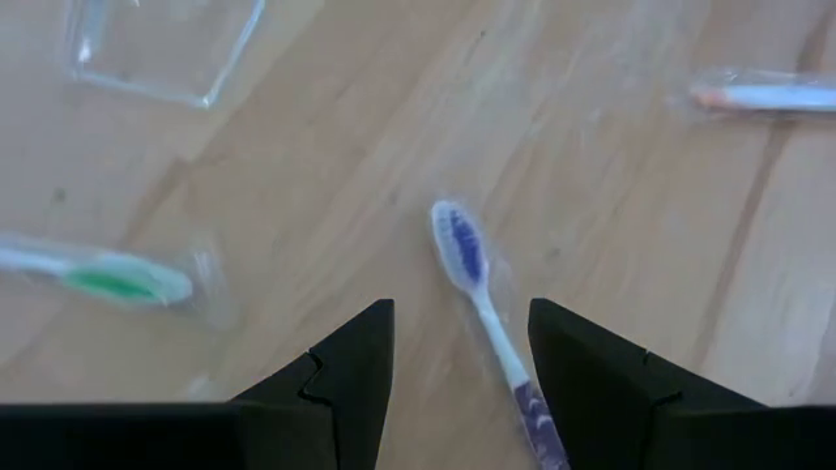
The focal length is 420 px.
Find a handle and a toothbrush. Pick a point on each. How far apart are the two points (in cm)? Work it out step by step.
Handle: pixel (541, 430), depth ≈ 13.7 cm
Toothbrush: pixel (114, 276), depth ≈ 12.5 cm
Offset across the image ≈ 14.1 cm
Depth offset = 13.7 − 12.5 = 1.2 cm
Distance = √(offset across the image² + depth offset²) = √(14.1² + 1.2²) = 14.2 cm
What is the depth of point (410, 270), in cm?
14.5
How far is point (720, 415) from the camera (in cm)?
4.7
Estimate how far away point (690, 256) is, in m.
0.16
